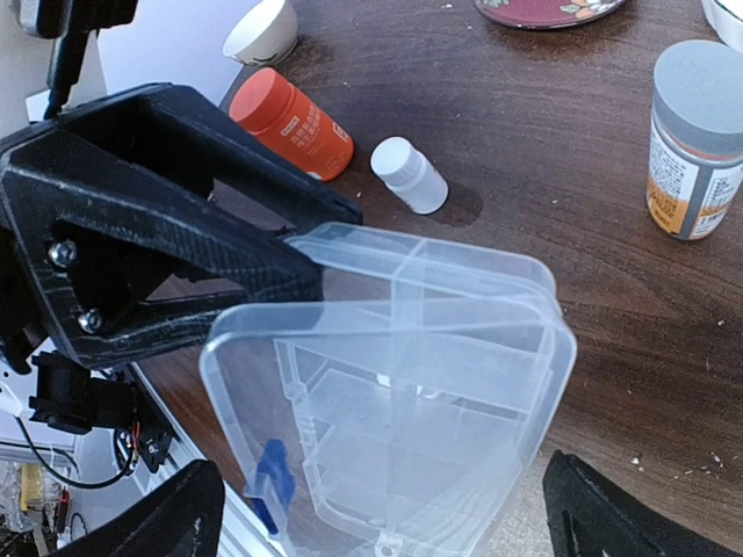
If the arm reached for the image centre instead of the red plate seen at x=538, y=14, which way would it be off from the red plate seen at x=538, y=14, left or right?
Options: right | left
left
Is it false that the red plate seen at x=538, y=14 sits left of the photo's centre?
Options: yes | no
yes
